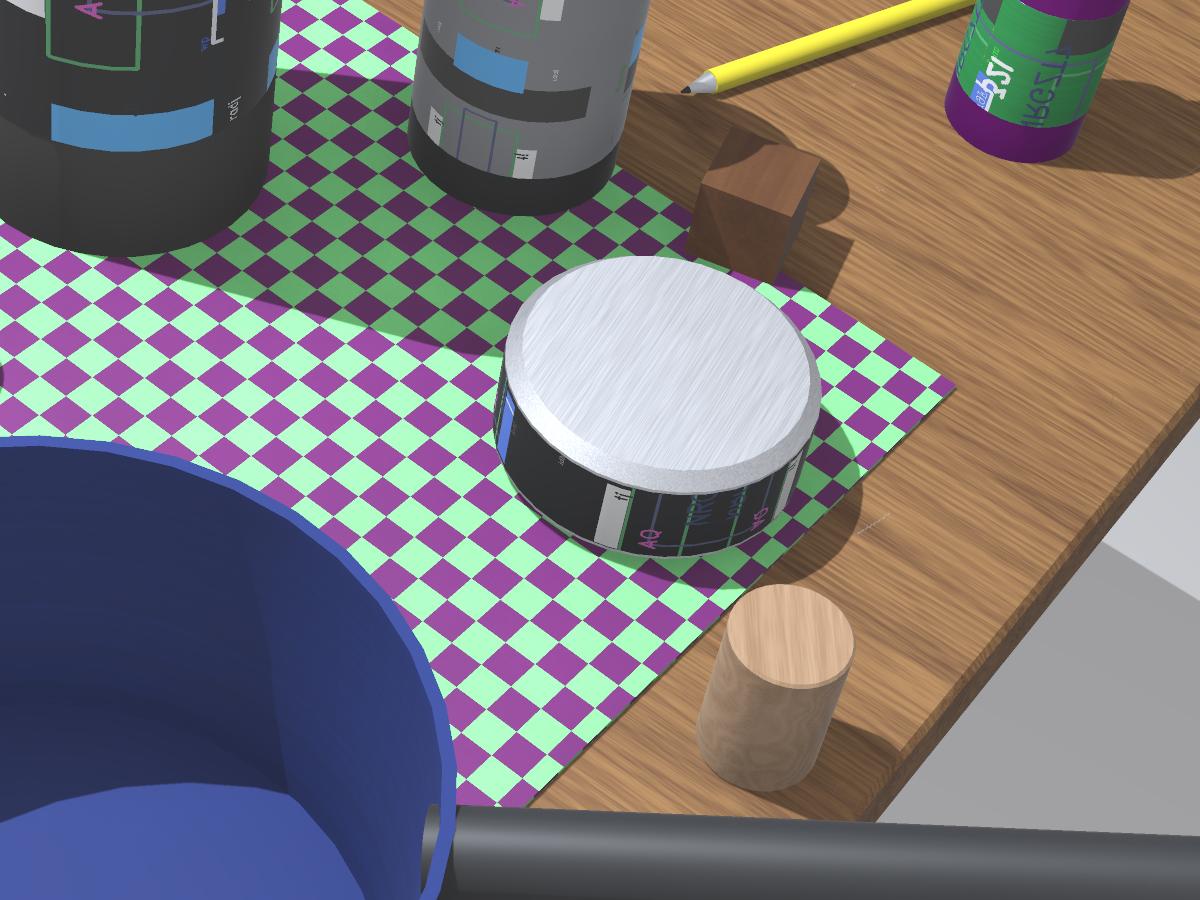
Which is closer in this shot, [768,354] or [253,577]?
[253,577]

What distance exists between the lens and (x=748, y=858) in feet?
1.687

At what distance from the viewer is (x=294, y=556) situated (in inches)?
22.48

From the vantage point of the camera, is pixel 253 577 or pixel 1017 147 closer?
pixel 253 577

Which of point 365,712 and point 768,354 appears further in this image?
point 768,354

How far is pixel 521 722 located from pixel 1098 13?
289 mm

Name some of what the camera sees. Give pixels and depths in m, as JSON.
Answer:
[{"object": "block", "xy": [751, 205], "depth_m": 0.755}, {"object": "can", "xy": [655, 406], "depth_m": 0.686}]

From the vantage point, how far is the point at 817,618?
0.637 metres

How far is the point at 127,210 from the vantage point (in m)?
0.728

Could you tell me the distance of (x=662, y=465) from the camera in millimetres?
673

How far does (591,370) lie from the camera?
69.1cm

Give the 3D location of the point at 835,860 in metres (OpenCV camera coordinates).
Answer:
(0.046, 0.080, 0.513)

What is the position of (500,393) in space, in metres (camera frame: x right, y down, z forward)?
(-0.026, -0.015, 0.700)

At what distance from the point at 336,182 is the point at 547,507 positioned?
0.454 feet

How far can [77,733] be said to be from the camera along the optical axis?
0.630 meters

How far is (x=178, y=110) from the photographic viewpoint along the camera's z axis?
70.6 cm

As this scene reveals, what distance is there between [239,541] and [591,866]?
117mm

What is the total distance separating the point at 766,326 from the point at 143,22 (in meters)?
0.182
